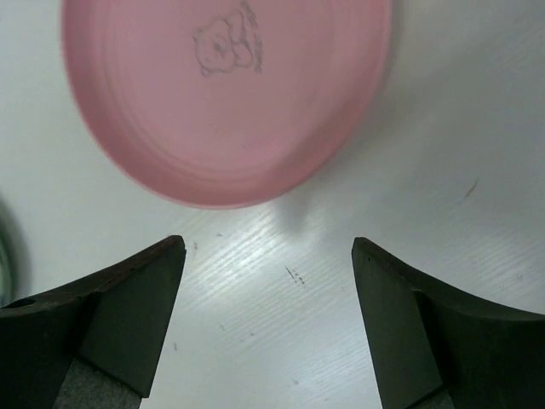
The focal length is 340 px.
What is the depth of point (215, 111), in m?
0.216
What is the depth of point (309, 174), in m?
0.203
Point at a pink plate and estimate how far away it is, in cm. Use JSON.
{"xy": [220, 101], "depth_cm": 21.4}
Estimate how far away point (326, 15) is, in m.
0.185
